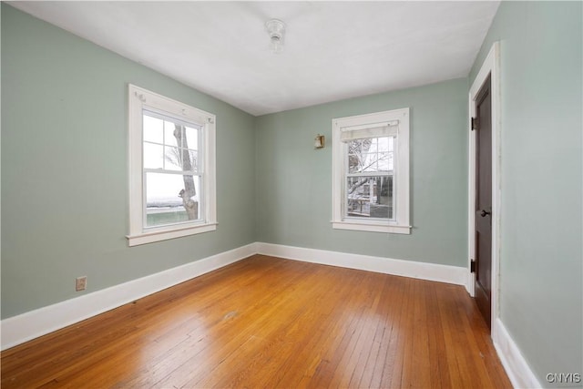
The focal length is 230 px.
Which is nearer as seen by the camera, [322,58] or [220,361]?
[220,361]

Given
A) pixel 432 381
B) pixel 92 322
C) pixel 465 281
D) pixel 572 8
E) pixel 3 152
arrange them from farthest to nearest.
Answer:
1. pixel 465 281
2. pixel 92 322
3. pixel 3 152
4. pixel 432 381
5. pixel 572 8

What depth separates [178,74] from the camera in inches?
111

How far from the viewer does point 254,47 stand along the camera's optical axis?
90.3 inches

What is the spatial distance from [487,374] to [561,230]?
1.09m

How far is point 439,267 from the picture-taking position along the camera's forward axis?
303cm

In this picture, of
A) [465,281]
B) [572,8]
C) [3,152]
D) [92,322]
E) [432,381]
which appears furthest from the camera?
[465,281]

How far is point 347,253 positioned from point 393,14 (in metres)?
2.93

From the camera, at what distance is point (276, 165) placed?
423 centimetres

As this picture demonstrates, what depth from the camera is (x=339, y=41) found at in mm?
2191

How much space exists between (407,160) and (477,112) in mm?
905

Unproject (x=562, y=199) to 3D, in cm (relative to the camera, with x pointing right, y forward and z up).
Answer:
(119, 102, -2)

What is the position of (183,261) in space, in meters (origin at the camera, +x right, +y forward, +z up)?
(-1.42, 3.06, -0.87)

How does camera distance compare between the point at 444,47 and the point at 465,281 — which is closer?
the point at 444,47

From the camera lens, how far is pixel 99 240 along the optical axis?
88.9 inches

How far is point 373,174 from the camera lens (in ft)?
11.4

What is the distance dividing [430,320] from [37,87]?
12.8 ft

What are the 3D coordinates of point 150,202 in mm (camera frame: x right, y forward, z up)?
(-1660, 2744, -97)

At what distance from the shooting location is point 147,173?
269cm

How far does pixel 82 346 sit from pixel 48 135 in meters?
1.72

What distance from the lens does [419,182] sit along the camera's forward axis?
3148 millimetres

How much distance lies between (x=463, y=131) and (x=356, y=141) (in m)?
1.34

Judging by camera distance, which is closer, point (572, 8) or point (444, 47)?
point (572, 8)
